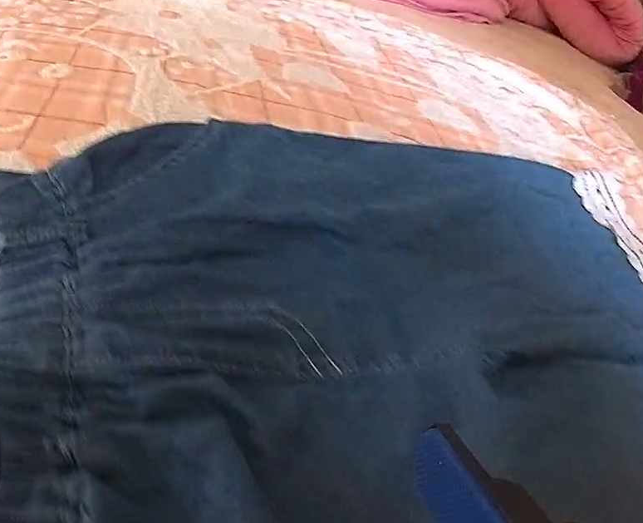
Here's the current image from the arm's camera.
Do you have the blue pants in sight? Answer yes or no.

Yes

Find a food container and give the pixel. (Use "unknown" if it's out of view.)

unknown

